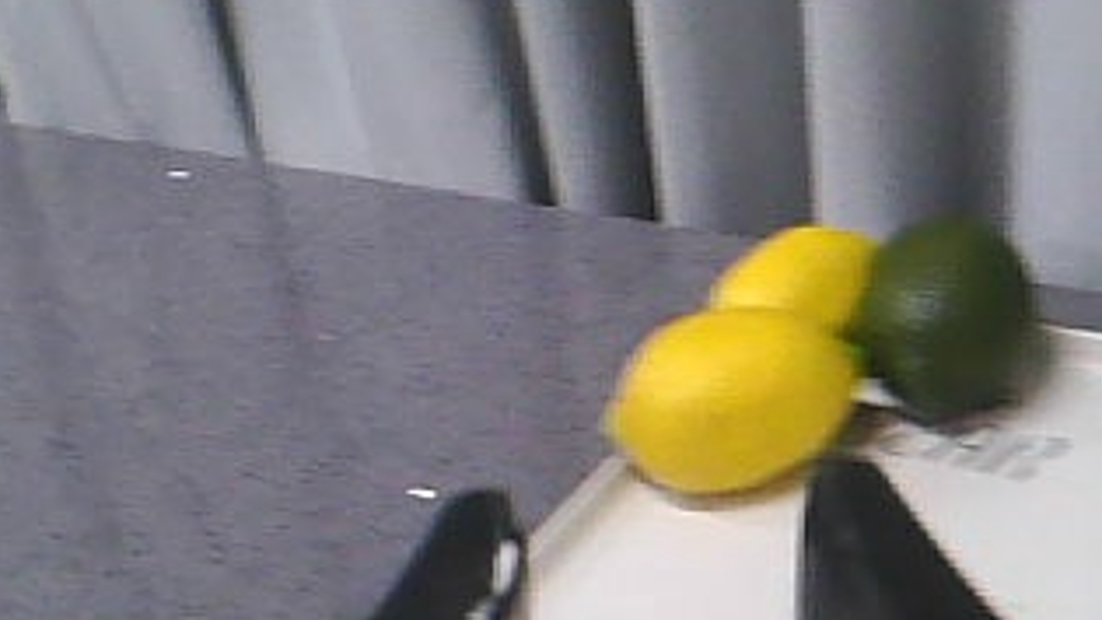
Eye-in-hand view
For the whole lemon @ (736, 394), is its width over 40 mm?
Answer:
yes
